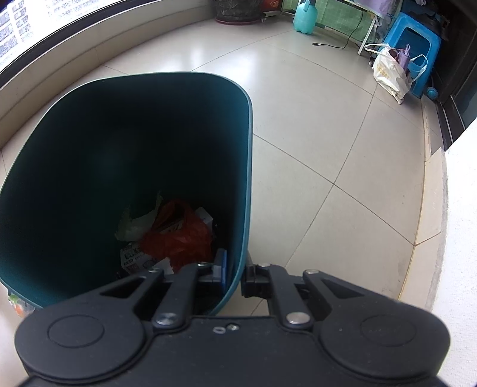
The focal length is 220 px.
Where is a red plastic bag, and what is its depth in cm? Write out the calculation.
Pixel: (186, 245)
Edge pixels: (169, 259), (198, 216)
Span in the image = √((198 - 169)² + (259 - 216)²) = 52 px
Actual span ≈ 7.5 cm
Distance from the camera = focal length · actual span / span in the image = 220 · 7.5 / 52 = 31.7 cm
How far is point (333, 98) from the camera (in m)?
0.63
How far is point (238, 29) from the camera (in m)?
0.86
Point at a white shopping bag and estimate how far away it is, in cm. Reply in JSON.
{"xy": [388, 73], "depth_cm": 66.1}
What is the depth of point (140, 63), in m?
0.66
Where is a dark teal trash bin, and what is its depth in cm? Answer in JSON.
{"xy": [119, 140], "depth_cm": 21.6}
